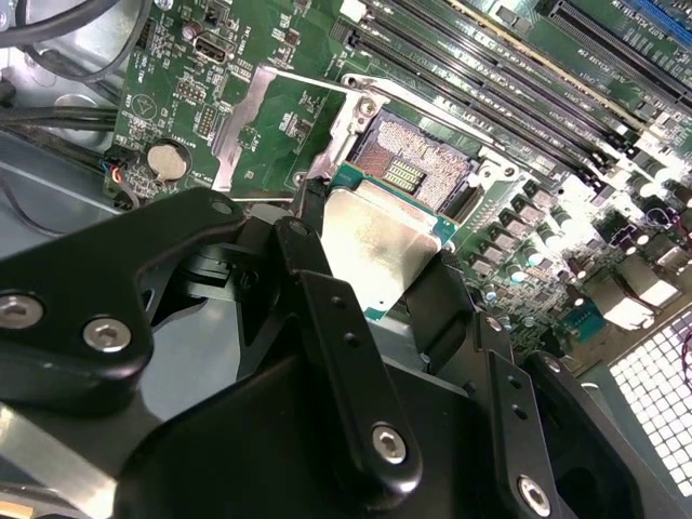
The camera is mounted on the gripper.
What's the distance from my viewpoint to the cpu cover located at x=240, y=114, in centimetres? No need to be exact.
Around 21 cm.
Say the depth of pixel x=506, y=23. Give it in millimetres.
Around 183 mm.
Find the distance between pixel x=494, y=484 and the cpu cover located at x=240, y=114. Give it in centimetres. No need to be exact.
Around 19 cm.
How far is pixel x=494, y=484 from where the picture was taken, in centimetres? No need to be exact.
Around 7 cm.
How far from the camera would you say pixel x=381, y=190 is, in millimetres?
Around 147 mm.
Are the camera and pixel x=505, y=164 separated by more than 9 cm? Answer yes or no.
Yes.
